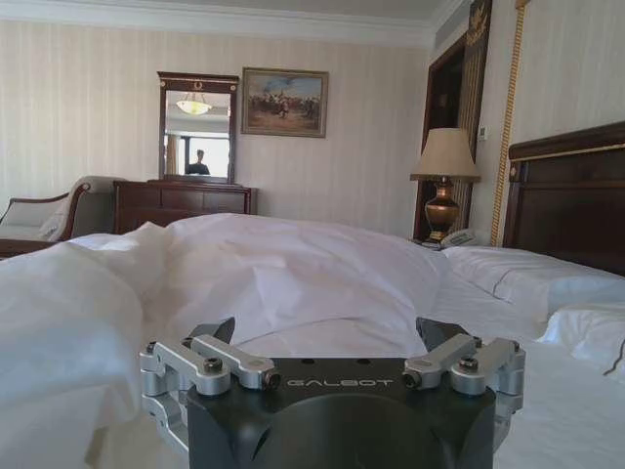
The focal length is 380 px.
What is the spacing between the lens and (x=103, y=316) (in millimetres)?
296

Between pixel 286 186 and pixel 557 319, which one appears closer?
pixel 557 319

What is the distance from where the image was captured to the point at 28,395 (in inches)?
8.92

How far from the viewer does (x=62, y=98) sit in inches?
138.45

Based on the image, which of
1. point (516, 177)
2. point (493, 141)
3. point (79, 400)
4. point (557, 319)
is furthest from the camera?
point (493, 141)

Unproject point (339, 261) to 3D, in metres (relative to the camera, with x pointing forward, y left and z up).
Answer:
(0.615, -0.052, -0.039)

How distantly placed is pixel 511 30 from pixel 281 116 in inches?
78.64

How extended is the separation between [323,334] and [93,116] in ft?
12.659

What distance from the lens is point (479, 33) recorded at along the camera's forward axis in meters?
2.461

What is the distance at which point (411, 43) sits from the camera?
3497mm

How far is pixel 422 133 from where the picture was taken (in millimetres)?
3549

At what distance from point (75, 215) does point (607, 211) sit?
329.1 centimetres

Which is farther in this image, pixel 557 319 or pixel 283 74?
pixel 283 74

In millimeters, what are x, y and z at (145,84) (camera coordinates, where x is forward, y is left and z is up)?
(3514, 1494, 1408)

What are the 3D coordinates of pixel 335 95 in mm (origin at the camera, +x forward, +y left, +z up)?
(3552, -266, 1318)

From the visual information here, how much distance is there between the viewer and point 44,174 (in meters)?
3.601

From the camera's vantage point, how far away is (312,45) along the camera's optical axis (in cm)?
349.3

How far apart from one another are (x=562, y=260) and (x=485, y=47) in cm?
155.3

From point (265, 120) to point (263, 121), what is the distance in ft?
0.067

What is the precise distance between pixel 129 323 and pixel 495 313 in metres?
1.054

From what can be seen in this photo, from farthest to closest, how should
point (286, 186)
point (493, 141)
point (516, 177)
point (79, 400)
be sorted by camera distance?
1. point (286, 186)
2. point (493, 141)
3. point (516, 177)
4. point (79, 400)

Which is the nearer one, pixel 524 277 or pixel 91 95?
pixel 524 277

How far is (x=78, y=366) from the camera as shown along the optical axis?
0.854ft
